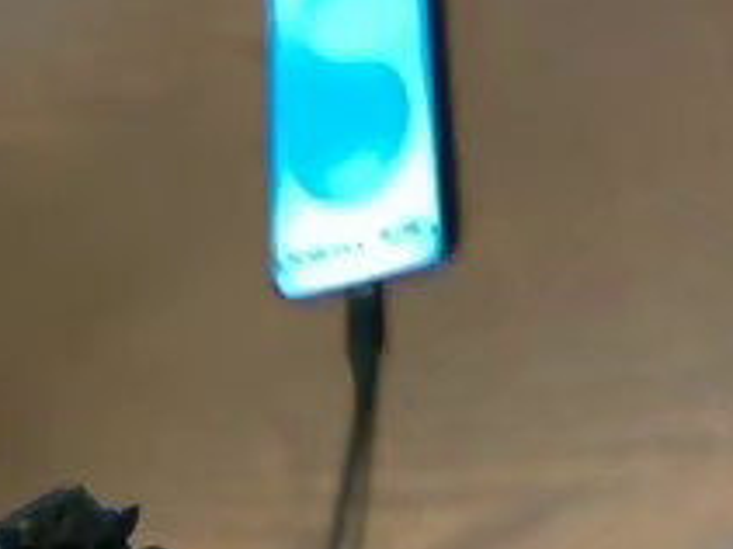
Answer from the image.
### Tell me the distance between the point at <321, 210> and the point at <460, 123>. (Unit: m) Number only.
0.058

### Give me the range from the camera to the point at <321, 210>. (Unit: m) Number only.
0.410

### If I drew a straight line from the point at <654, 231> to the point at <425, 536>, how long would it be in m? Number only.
0.121

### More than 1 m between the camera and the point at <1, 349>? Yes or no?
No.

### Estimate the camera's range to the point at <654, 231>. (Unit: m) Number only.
0.337

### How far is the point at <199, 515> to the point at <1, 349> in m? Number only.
0.134

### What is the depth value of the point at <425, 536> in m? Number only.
0.371

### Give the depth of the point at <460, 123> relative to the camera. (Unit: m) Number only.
0.389

